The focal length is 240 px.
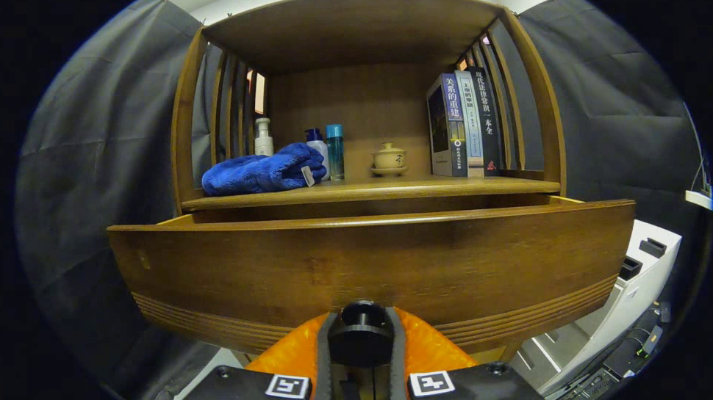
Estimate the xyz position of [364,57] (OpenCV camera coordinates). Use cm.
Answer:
(1.8, -45.4, 55.4)

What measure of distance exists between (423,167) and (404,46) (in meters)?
0.387

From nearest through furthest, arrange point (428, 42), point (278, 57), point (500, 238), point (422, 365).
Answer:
point (422, 365)
point (500, 238)
point (428, 42)
point (278, 57)

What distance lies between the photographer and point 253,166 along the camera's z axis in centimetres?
32.8

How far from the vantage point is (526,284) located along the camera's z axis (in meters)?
0.141

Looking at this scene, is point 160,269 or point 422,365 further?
point 160,269

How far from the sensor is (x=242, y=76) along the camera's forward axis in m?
0.461

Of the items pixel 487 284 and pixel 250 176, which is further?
pixel 250 176

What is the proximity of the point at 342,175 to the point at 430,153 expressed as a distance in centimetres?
25.1

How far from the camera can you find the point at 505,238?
137 mm

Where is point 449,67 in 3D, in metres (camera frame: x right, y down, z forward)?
(0.270, -0.460, 0.576)

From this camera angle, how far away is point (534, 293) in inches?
5.59

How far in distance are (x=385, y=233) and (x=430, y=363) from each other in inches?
3.42

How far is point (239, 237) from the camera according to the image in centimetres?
14.4

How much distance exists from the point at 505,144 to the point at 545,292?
1.177 ft

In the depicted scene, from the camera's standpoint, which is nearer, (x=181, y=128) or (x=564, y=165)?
(x=564, y=165)

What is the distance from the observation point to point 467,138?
42.1 cm

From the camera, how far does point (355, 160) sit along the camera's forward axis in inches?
25.37

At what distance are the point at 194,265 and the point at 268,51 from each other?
57.6 centimetres

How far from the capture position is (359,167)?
64.7 centimetres

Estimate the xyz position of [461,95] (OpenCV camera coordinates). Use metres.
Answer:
(0.208, -0.246, 0.409)

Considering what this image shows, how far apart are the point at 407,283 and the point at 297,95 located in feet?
2.194

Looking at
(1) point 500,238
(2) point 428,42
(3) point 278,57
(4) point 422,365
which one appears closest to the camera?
(4) point 422,365
